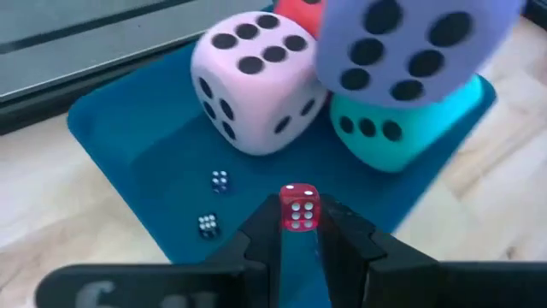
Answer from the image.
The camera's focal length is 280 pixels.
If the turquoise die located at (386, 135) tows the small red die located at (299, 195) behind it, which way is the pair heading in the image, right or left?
Right.

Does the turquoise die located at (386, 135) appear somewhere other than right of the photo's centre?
No.

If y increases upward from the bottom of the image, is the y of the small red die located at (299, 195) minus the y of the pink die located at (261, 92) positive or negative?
Negative.

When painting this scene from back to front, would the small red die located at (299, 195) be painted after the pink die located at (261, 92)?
Yes.

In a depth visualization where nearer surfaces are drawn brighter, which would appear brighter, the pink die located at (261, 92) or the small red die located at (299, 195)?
The small red die.

